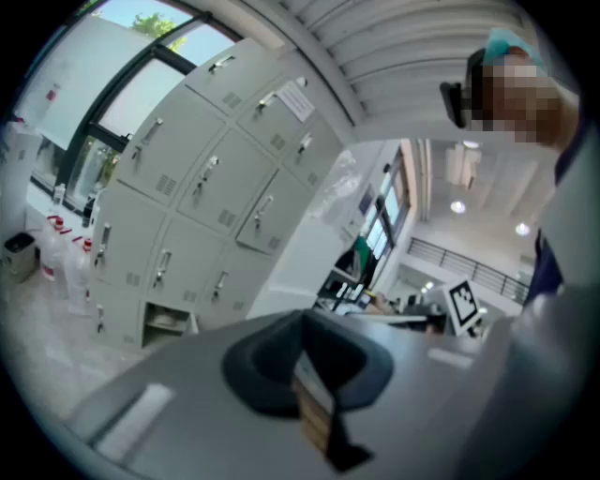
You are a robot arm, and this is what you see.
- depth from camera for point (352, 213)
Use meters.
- 1.907 meters
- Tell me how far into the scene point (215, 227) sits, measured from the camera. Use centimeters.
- 57.0 centimeters
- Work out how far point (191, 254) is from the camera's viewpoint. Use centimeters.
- 53.6 centimeters
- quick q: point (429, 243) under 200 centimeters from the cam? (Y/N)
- N
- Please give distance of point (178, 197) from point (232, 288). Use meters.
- 0.523 meters
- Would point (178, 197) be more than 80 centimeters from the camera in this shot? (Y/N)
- N
